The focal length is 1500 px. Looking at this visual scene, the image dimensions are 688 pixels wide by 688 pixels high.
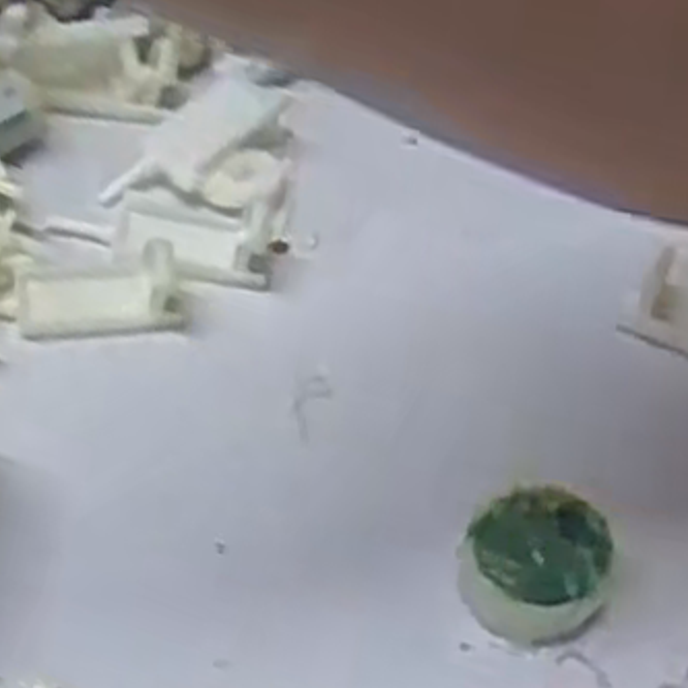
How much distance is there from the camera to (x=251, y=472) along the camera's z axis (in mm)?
356

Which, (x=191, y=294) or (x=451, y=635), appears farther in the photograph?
(x=191, y=294)

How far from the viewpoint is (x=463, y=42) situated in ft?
0.694

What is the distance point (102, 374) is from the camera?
367 millimetres

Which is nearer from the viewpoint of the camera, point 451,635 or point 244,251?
point 451,635

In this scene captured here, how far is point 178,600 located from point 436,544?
0.063 m

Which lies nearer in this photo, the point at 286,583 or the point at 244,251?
the point at 286,583

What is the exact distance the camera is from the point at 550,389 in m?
0.395

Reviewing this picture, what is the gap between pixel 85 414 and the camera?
1.177ft

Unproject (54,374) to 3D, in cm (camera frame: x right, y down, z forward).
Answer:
(-7.1, 0.7, 36.5)

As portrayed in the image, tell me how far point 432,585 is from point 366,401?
0.178 feet

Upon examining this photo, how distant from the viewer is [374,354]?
1.267 feet

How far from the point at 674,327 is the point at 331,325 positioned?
0.290 ft

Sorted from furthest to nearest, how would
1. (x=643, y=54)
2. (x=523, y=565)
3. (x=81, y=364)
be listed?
(x=81, y=364)
(x=523, y=565)
(x=643, y=54)

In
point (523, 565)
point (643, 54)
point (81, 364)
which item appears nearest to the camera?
point (643, 54)

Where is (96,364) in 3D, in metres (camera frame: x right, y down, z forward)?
(-0.061, 0.005, 0.368)

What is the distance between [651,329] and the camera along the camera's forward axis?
40.0cm

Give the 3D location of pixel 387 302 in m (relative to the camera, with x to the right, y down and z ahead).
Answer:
(0.011, -0.011, 0.402)

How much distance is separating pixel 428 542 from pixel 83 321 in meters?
0.103

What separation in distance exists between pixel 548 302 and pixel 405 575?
0.306 feet

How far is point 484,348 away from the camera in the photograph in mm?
398

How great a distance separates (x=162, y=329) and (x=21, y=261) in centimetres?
4.0

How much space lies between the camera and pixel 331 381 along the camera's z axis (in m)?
0.380
